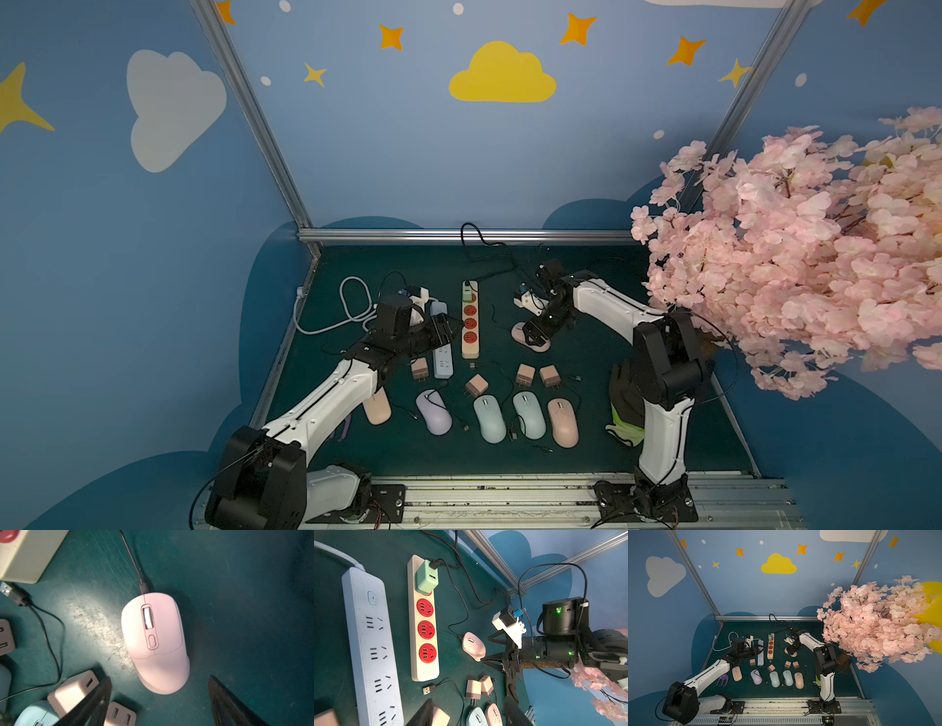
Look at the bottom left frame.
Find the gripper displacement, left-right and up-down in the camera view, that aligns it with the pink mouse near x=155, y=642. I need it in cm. 0.7 cm to the left; 3.0 cm up.
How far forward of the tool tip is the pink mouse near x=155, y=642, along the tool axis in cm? Approximately 1.8 cm.
